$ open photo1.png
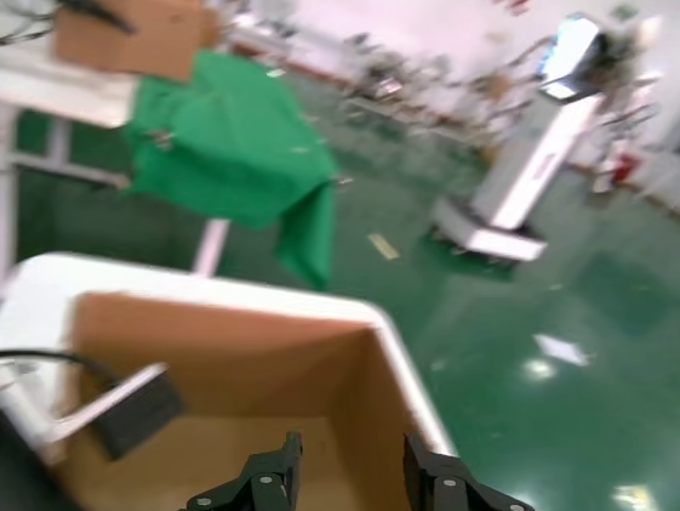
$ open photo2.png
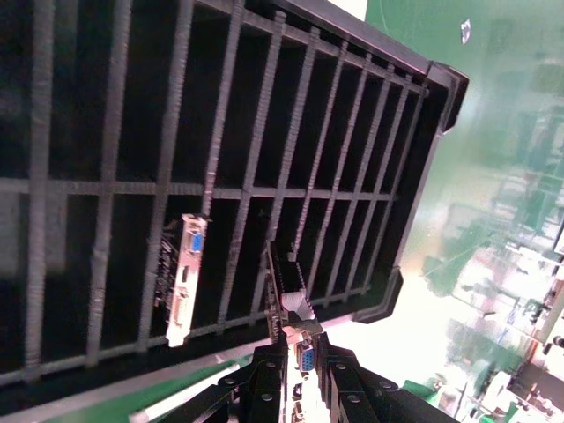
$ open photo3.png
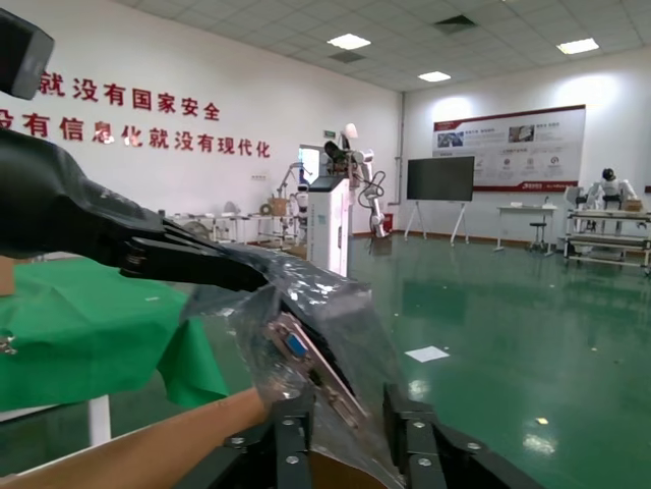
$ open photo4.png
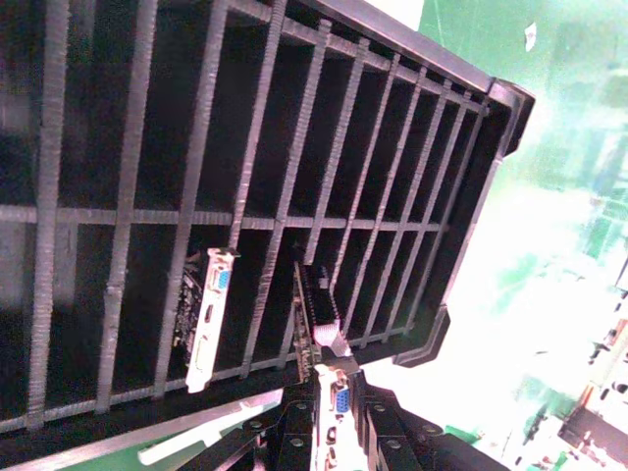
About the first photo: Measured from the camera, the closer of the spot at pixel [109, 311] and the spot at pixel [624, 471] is the spot at pixel [109, 311].
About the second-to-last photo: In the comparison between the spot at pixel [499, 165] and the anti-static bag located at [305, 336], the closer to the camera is the anti-static bag located at [305, 336].
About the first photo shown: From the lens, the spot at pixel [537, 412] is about 2.02 meters away.
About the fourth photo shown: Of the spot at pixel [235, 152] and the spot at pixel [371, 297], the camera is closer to the spot at pixel [235, 152].
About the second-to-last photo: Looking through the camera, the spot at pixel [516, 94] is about 6.70 meters away.
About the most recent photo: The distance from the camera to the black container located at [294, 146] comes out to 0.29 meters.
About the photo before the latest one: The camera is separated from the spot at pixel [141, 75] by 5.17 meters.
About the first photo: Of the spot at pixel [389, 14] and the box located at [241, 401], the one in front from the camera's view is the box located at [241, 401].
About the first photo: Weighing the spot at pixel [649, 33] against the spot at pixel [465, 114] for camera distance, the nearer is the spot at pixel [649, 33].
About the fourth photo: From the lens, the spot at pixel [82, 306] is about 0.33 meters away.
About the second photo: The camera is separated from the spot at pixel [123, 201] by 0.31 meters.
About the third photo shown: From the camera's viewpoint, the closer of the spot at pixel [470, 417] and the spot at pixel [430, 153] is the spot at pixel [470, 417].
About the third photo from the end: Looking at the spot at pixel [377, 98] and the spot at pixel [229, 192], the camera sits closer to the spot at pixel [229, 192].
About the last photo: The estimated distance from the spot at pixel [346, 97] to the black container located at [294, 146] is 0.06 meters.
